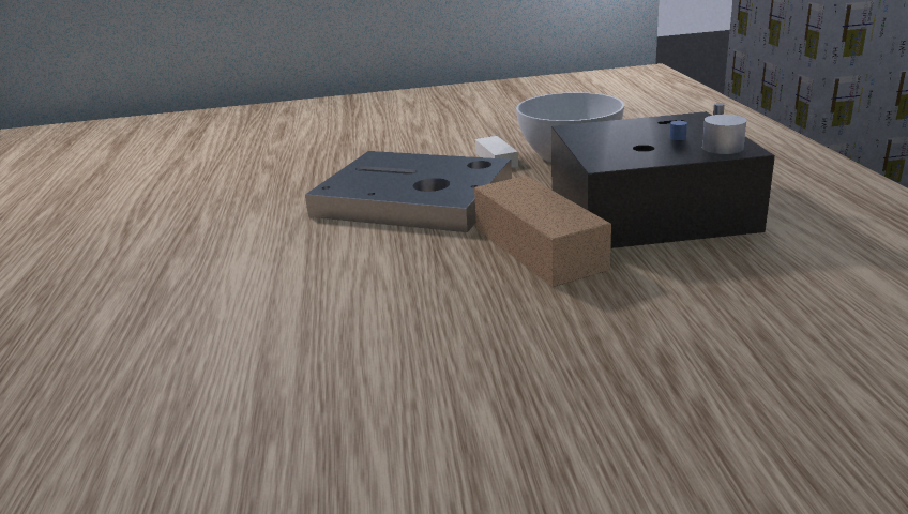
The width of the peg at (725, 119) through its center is 3 centimeters.
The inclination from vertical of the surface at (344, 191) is 90 degrees.
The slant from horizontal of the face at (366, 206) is 89 degrees.
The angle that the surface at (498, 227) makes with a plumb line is 0 degrees.
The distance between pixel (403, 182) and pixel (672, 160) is 25 centimeters.
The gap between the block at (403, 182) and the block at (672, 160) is 5 centimeters.
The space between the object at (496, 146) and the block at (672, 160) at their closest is 8 centimeters.
